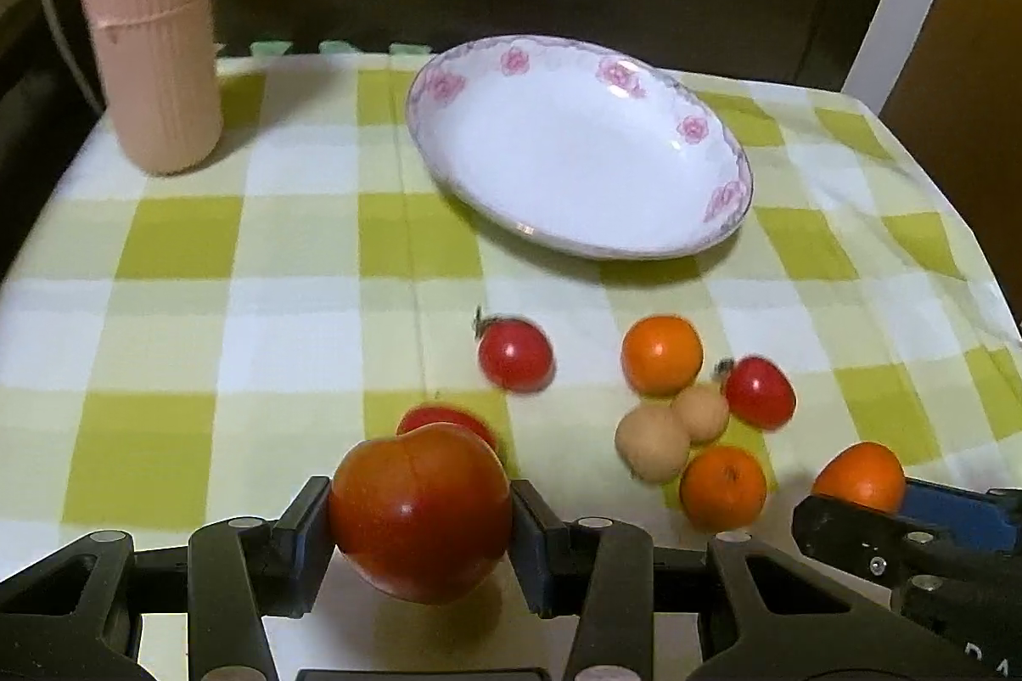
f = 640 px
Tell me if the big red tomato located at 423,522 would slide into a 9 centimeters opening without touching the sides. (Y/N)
Y
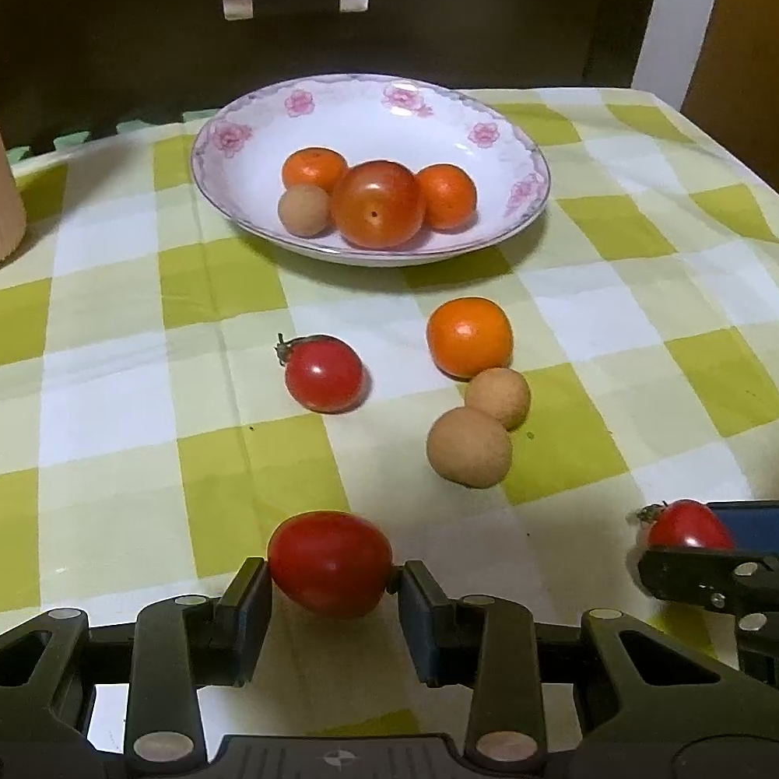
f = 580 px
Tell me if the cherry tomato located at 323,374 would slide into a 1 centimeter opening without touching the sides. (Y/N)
N
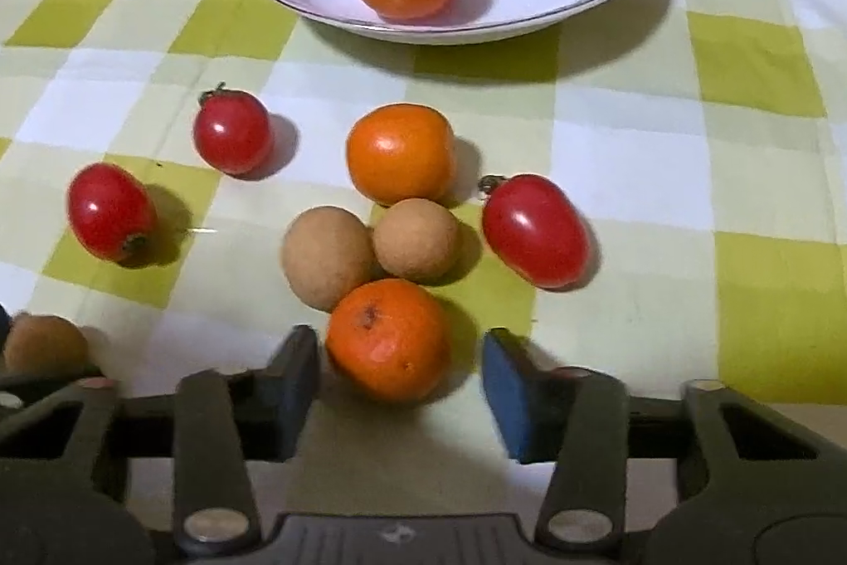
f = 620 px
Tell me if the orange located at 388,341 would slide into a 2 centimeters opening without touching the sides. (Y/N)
N
